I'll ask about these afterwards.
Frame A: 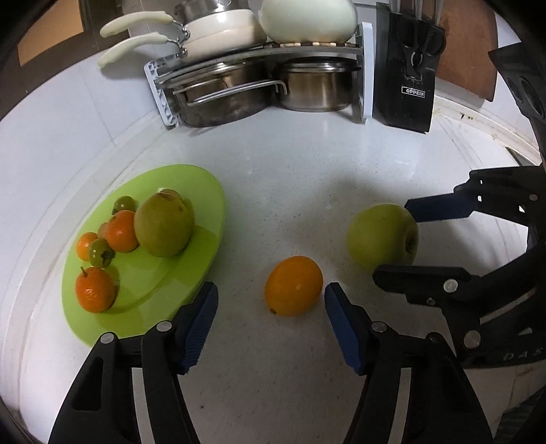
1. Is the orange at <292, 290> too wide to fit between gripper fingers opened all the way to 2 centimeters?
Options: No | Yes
Yes
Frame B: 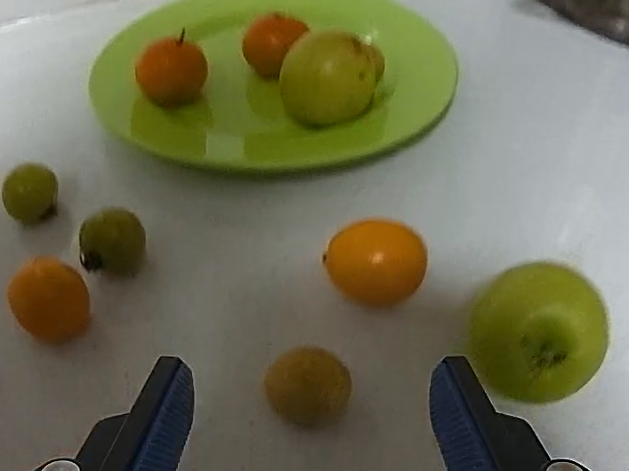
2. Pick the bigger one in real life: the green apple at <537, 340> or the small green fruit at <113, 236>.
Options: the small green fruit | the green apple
the green apple
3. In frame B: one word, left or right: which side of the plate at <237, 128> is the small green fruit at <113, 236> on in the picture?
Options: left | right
left
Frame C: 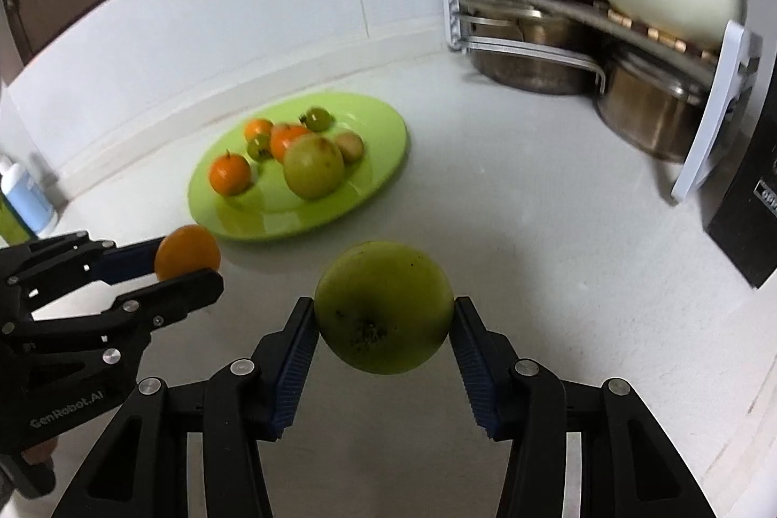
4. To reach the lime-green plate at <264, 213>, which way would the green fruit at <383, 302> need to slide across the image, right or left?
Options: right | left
left
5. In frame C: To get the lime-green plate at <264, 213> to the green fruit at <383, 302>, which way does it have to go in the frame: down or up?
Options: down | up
down
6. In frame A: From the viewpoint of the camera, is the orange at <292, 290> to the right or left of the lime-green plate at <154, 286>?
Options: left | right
right
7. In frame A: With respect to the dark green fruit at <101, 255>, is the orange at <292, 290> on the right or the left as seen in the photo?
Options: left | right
right
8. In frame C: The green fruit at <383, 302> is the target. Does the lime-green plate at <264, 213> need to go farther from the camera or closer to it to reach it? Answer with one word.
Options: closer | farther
closer
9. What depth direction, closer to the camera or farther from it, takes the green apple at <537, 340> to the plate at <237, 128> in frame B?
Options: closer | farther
farther
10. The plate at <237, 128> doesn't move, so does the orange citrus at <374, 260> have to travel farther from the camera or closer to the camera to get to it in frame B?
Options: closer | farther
farther
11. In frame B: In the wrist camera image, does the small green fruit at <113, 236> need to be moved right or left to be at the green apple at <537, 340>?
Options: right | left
right
